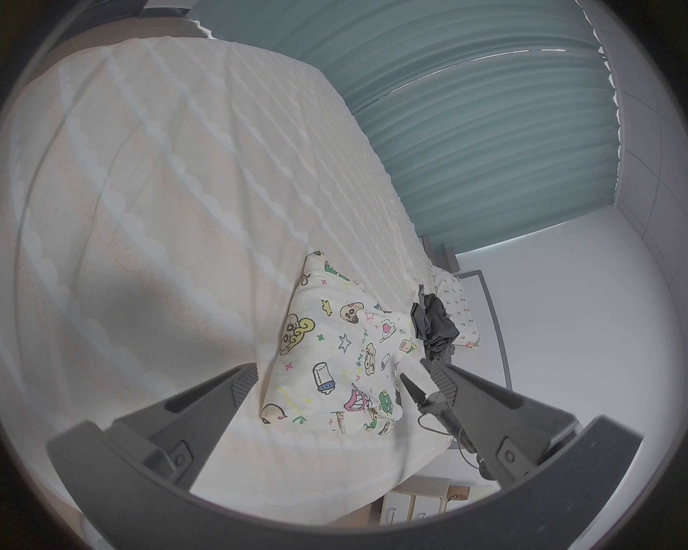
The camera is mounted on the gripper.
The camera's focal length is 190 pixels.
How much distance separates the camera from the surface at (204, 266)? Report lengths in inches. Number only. 5.6
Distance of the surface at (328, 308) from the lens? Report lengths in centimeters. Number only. 21.9
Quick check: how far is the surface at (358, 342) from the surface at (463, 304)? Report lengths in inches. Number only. 58.9
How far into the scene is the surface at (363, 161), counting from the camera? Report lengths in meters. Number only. 0.700
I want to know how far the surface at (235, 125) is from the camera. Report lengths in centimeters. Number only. 19.7
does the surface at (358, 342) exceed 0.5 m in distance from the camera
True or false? False
